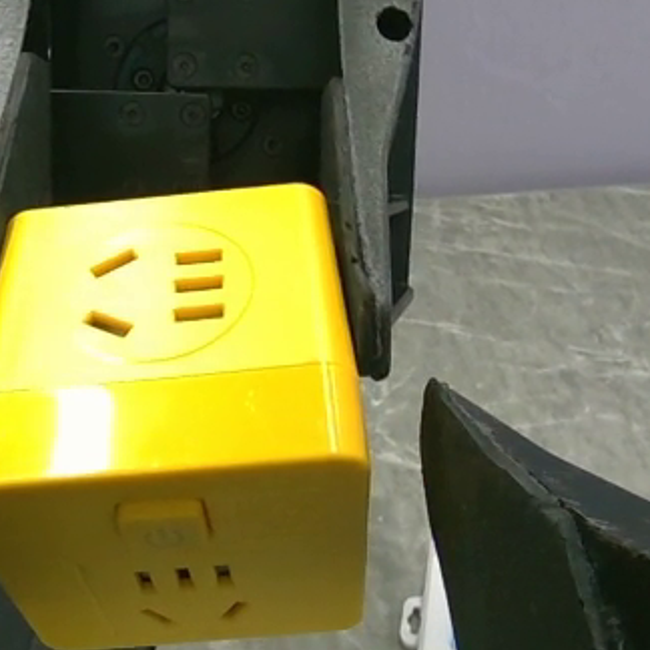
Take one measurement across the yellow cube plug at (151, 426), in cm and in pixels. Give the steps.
True span ≈ 7.7 cm
Endpoints: (133, 202), (170, 643)
Apparent span = sqrt((170 - 133)^2 + (643 - 202)^2) = 443 px
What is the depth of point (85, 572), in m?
0.120
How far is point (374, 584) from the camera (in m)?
0.416
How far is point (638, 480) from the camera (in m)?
0.445
